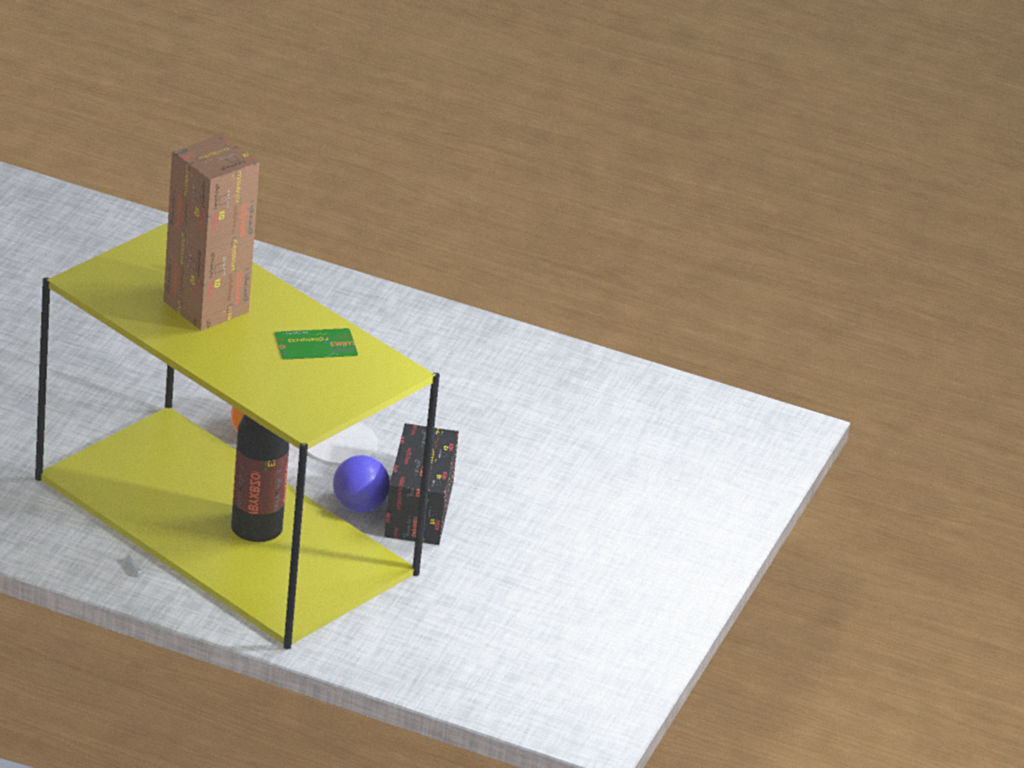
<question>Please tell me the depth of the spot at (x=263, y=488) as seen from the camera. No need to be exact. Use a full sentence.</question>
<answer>The estimated depth of the spot at (x=263, y=488) from the camera is 498 centimeters.</answer>
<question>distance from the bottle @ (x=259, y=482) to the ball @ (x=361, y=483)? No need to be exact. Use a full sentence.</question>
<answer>The 3D distance between the bottle @ (x=259, y=482) and the ball @ (x=361, y=483) comes to 14 centimeters.</answer>
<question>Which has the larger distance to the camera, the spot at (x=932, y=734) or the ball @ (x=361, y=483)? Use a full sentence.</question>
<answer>Seen from the camera, of the spot at (x=932, y=734) and the ball @ (x=361, y=483) the further one is the spot at (x=932, y=734).</answer>
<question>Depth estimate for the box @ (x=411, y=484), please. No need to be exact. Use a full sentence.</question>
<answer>The estimated depth of the box @ (x=411, y=484) from the camera is 504 centimeters.</answer>
